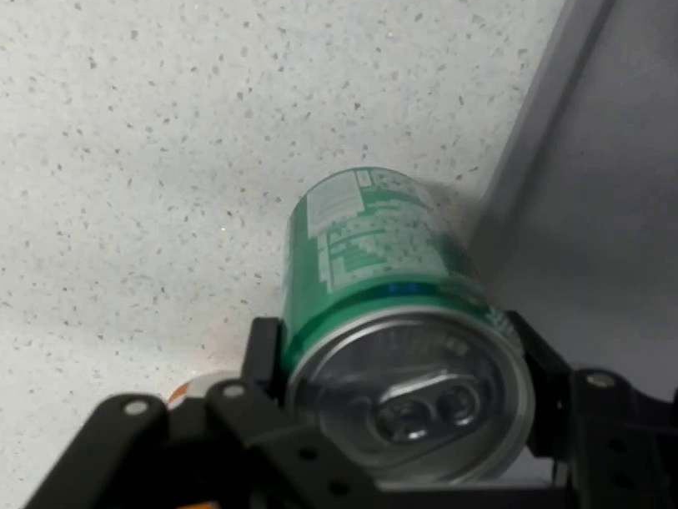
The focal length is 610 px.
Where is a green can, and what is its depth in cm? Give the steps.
Pixel: (402, 350)
Edges: (283, 330), (507, 319)
Size in pixels = √((507 - 283)² + (330 - 319)²) = 224 px
Physical size ≈ 5.1 cm
Depth = focal length · physical size / size in pixels = 610 · 5.1 / 224 = 13.9 cm
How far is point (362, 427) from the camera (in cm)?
14.0
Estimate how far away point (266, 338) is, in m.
0.15
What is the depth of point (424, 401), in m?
0.14
